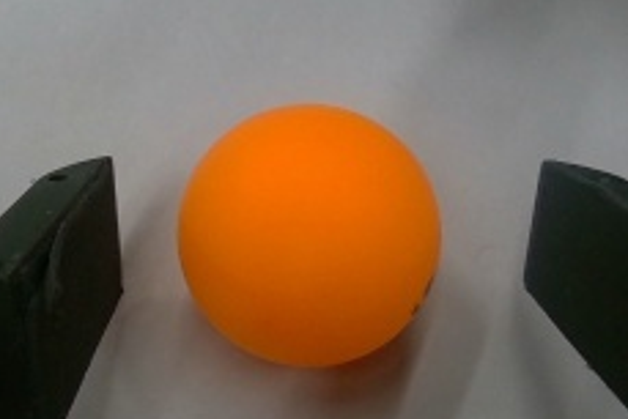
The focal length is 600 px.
The width across the smooth orange ball works out to 1.5 inches.
